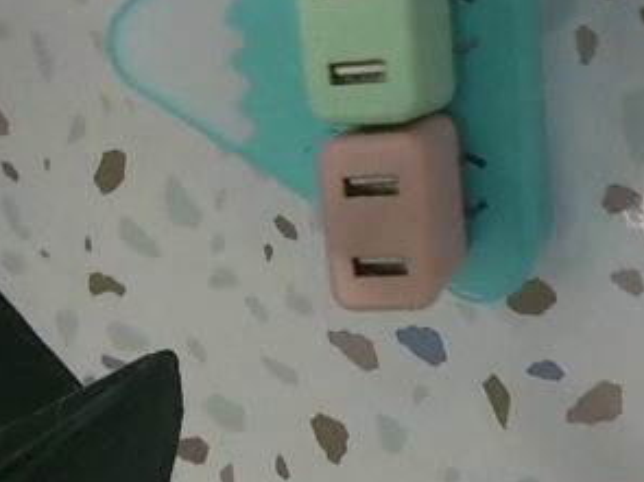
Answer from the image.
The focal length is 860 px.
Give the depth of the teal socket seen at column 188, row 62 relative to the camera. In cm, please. 24.2 cm
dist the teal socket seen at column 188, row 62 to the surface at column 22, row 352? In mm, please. 194 mm
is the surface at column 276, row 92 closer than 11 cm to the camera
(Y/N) N
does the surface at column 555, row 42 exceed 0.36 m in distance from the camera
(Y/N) N
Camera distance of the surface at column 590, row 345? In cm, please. 25.0 cm
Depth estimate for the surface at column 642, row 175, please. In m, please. 0.230 m
